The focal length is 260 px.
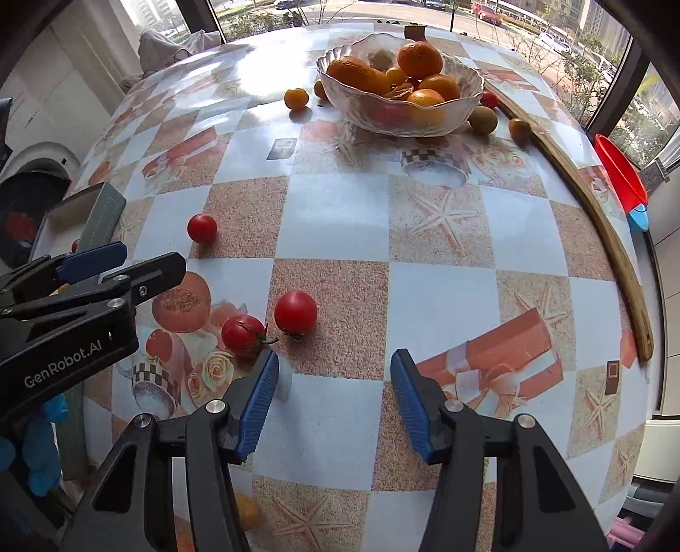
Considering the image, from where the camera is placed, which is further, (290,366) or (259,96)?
(259,96)

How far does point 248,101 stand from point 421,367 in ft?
0.926

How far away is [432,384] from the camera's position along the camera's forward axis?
89mm

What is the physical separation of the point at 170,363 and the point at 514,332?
0.688 ft

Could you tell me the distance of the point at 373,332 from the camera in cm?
13.3

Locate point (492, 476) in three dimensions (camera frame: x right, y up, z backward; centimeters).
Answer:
(9.1, -10.6, -9.9)

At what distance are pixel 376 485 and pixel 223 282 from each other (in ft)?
0.482

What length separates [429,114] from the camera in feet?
0.415

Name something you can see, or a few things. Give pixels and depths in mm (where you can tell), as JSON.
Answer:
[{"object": "greenish fruit", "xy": [483, 120], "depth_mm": 150}, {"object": "curved wooden strip", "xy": [604, 221]}, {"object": "red tub", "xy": [621, 170]}, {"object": "darker fruit", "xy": [519, 128], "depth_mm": 149}, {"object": "green stem", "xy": [269, 341], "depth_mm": 124}]

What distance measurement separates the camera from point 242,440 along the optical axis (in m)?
0.066

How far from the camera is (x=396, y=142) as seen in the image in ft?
0.552

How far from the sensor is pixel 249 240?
0.514ft

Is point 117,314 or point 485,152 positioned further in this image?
point 485,152

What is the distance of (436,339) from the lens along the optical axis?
0.418 ft

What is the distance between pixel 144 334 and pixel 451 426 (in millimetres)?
189

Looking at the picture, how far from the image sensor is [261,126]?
7.51 inches

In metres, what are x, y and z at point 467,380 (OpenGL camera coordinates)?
(0.071, -0.047, -0.119)

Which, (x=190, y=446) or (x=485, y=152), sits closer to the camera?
(x=190, y=446)
